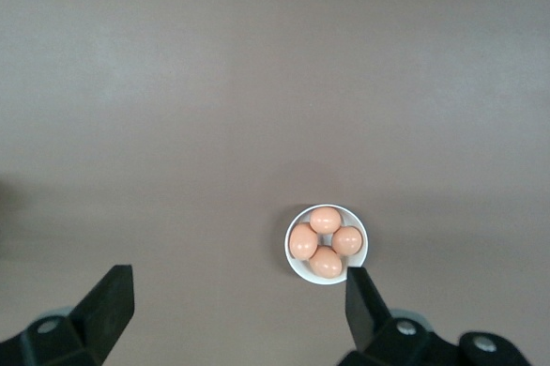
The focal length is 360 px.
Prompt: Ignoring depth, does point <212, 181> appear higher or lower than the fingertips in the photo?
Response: Higher.

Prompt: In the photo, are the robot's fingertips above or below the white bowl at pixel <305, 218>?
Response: Below.

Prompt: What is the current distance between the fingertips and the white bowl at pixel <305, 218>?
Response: 40.7 centimeters.

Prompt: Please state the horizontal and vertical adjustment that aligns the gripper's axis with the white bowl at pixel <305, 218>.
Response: Right by 7.4 centimeters and down by 10.3 centimeters.

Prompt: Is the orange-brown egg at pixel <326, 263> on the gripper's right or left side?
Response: Right.

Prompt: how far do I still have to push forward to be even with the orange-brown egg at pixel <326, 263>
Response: 32.8 centimeters.

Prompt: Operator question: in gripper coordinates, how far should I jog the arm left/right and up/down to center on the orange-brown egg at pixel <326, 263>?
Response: Right by 9.7 centimeters and down by 14.8 centimeters.

